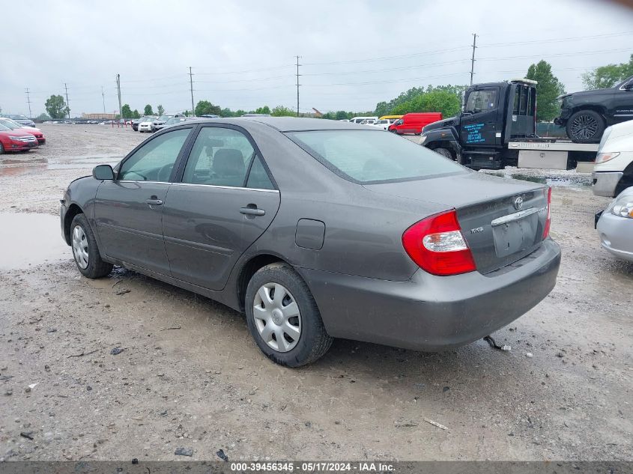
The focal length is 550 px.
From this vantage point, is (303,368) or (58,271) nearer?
(303,368)

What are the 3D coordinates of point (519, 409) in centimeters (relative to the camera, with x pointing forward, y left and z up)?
(307, -113, -96)

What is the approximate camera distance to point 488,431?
9.37 ft

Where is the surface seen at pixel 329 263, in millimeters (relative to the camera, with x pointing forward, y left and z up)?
(3096, -76, -148)

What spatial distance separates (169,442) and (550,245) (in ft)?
8.92

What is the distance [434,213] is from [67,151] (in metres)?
25.4

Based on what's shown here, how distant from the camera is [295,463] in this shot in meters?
2.61

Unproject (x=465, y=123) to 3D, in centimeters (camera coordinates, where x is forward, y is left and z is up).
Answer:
(1416, -384, 292)

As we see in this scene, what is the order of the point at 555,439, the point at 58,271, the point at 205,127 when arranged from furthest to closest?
the point at 58,271 > the point at 205,127 > the point at 555,439

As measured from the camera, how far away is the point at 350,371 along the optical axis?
353 centimetres

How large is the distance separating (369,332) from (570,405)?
4.00ft

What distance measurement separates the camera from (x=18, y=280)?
5395 millimetres

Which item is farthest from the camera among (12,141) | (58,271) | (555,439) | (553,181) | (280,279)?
(12,141)

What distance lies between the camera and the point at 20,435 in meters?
2.80

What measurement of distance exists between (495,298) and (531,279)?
1.42 ft

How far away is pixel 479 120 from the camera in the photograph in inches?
547

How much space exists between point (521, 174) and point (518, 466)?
566 inches

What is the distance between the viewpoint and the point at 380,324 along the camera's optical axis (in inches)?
117

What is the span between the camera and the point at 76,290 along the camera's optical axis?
506 cm

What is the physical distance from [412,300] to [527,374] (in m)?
1.21

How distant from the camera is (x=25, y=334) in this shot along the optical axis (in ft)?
13.3

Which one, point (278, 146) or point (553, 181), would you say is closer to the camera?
point (278, 146)

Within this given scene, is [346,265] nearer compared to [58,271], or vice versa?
[346,265]
